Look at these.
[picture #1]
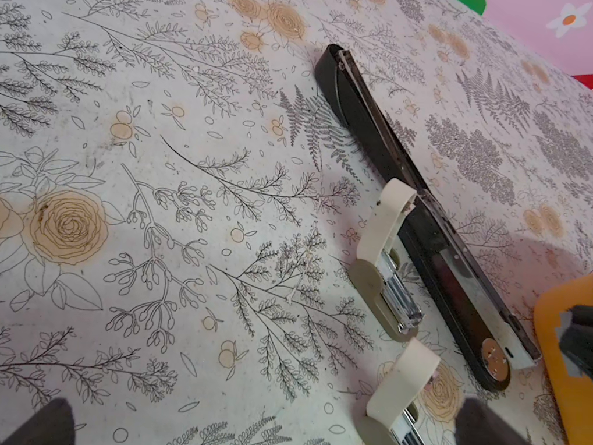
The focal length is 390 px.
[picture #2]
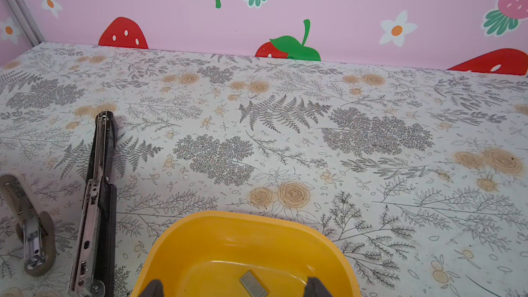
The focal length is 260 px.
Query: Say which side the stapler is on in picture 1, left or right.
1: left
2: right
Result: 2: right
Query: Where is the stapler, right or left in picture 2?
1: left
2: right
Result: 1: left
